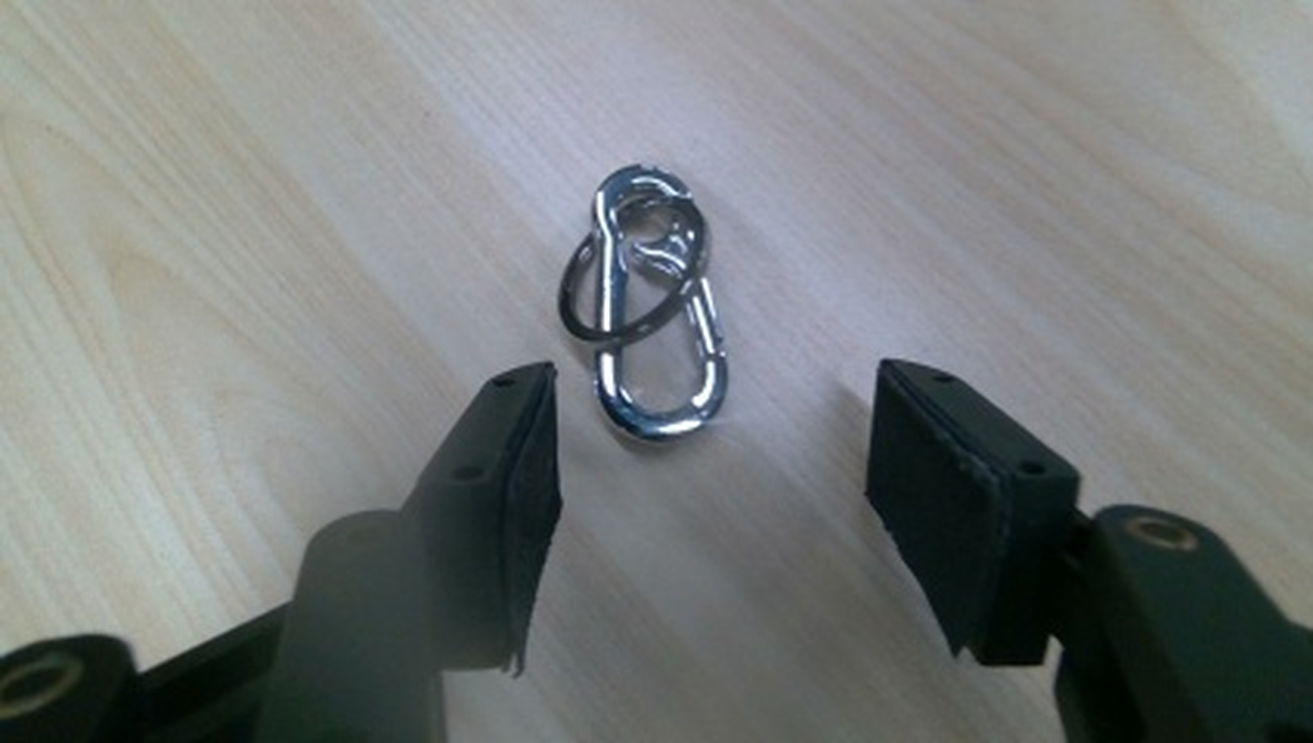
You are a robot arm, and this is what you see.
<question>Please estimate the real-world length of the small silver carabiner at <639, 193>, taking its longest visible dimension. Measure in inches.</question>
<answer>1.9 in</answer>
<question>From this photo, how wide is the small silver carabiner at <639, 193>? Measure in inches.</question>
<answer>1.1 in</answer>
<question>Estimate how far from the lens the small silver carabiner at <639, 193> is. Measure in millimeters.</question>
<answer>120 mm</answer>
